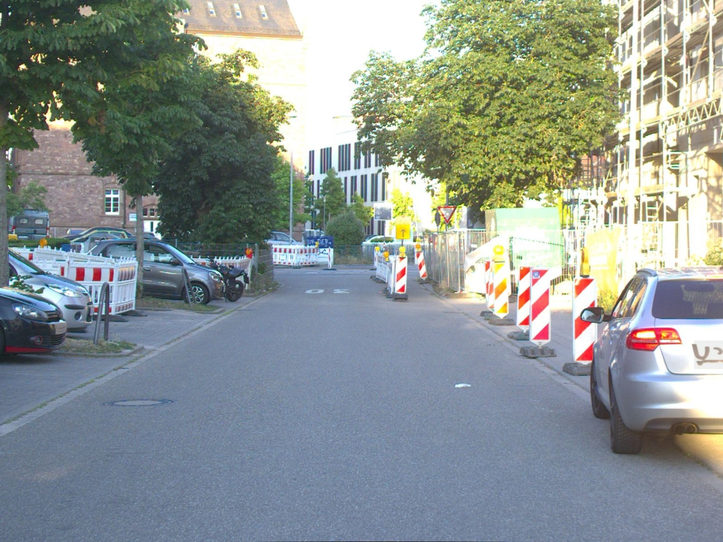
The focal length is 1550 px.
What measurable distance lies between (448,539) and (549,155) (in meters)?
40.7

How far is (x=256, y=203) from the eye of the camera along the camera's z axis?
162 feet

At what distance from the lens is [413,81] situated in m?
50.5

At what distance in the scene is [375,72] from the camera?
167ft

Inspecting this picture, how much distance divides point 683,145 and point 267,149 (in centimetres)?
1347

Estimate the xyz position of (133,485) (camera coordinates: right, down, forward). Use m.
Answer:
(-1.51, 1.41, 10.29)

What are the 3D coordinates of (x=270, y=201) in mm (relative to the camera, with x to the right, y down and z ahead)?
(-2921, -2221, 49617)

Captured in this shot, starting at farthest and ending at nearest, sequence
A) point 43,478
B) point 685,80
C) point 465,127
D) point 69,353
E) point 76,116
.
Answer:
point 685,80 > point 465,127 > point 76,116 > point 69,353 > point 43,478

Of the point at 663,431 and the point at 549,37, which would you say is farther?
the point at 549,37

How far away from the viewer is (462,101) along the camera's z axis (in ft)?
165

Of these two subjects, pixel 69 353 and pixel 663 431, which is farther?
pixel 69 353

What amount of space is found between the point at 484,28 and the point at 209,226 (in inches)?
448

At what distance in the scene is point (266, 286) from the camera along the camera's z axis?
1939 inches

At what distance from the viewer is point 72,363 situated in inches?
812

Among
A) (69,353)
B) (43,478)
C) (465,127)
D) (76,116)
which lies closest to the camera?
(43,478)

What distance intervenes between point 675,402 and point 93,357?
1159 centimetres

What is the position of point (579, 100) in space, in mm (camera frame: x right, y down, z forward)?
(6754, -5216, 47754)

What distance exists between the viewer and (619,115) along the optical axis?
4757cm

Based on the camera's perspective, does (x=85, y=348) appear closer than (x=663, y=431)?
No

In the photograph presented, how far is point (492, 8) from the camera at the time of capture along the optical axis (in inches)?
1929

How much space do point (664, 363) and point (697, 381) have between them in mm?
261

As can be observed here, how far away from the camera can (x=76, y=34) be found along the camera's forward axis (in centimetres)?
2098

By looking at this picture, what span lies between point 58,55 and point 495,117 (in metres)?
28.3
